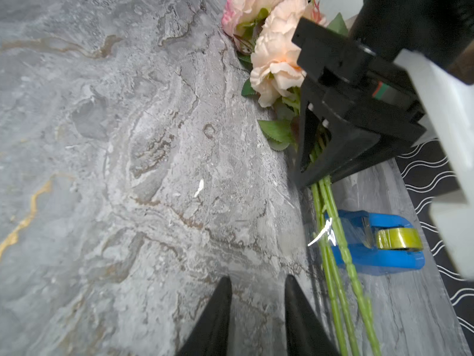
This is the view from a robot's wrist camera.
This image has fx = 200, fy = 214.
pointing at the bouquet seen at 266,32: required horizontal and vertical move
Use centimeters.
right by 1; up by 11

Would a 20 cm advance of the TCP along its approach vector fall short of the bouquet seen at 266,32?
no

